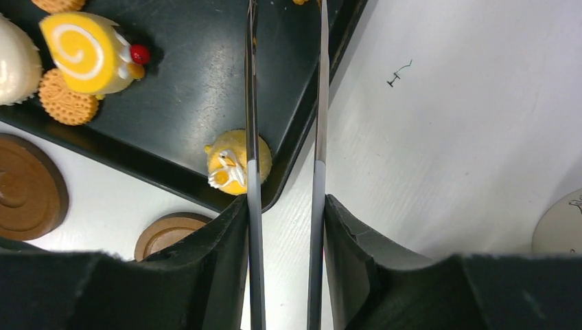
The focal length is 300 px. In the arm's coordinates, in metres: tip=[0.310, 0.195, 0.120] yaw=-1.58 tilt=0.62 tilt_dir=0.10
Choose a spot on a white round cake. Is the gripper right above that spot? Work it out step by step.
White round cake: pixel (20, 68)
Going straight down, the gripper lands at: (295, 157)
Offset right in the image ~ -0.215 m
Offset up in the image ~ 0.067 m
Image right, in the arm's axes = (cos(yaw), sin(yaw)) = (cos(-1.58), sin(-1.58)) = (-0.009, -1.000)
Image up, in the arm's axes = (-sin(yaw), cos(yaw)) = (1.000, -0.009)
Move = offset right * image right + offset up * image up = -0.215 * (-0.009, -1.000) + 0.067 * (1.000, -0.009) = (0.069, 0.214) m
Target = tip + move = (0.310, 0.195) + (0.069, 0.214) = (0.379, 0.409) m
Distance to move = sqrt(0.069**2 + 0.214**2) = 0.225 m
Lined up (within 0.02 m)? 0.225 >= 0.02, so no
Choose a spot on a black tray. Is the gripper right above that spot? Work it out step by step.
Black tray: pixel (160, 119)
Going straight down, the gripper lands at: (295, 157)
Offset right in the image ~ -0.121 m
Offset up in the image ~ 0.025 m
Image right, in the arm's axes = (cos(yaw), sin(yaw)) = (cos(-1.58), sin(-1.58)) = (-0.009, -1.000)
Image up, in the arm's axes = (-sin(yaw), cos(yaw)) = (1.000, -0.009)
Move = offset right * image right + offset up * image up = -0.121 * (-0.009, -1.000) + 0.025 * (1.000, -0.009) = (0.026, 0.121) m
Target = tip + move = (0.310, 0.195) + (0.026, 0.121) = (0.336, 0.316) m
Distance to move = sqrt(0.026**2 + 0.121**2) = 0.124 m
Lined up (within 0.02 m)? 0.124 >= 0.02, so no
